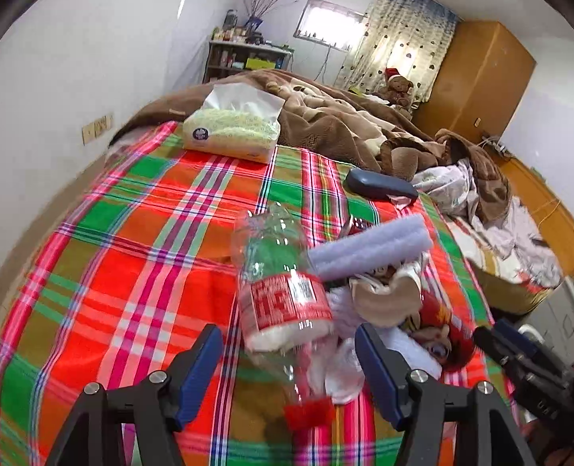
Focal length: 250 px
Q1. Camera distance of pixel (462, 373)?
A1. About 0.178m.

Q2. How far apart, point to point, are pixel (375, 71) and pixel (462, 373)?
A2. About 2.662m.

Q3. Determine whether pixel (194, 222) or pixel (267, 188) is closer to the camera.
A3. Pixel (194, 222).

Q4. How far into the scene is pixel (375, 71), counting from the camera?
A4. About 1.993m.

